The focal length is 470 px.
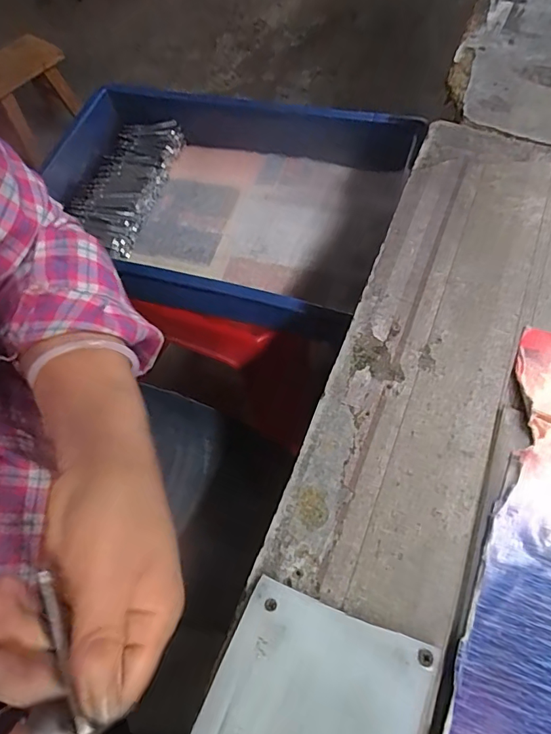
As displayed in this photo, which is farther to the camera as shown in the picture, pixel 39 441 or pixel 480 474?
pixel 39 441

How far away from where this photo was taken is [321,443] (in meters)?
0.284

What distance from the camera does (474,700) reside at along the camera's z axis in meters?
0.223

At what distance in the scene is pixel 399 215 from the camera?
14.33 inches

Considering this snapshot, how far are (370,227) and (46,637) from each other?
0.491 metres

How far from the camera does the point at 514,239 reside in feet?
1.147

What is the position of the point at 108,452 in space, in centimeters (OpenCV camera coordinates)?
(-8.2, 4.2, 23.4)

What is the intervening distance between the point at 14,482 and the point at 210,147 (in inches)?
19.57

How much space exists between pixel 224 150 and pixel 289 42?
1096mm

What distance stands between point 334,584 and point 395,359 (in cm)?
14.1

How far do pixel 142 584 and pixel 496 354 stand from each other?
24.7cm

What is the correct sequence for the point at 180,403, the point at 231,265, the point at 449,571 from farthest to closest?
the point at 231,265
the point at 180,403
the point at 449,571

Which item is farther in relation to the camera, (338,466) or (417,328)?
(417,328)

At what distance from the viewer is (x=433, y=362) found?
0.307 m

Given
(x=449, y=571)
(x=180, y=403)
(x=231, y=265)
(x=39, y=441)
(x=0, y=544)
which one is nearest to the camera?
(x=449, y=571)

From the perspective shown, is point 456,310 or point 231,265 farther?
point 231,265

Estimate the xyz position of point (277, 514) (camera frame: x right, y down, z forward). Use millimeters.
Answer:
(1, 83, 267)

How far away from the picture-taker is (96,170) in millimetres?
608

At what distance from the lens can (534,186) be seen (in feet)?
1.217

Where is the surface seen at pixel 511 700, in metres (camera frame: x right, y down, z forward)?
(0.111, 0.157, 0.223)

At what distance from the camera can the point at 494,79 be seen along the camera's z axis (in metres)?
0.435

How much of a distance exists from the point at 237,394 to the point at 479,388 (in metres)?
0.482

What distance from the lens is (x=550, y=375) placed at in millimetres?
299
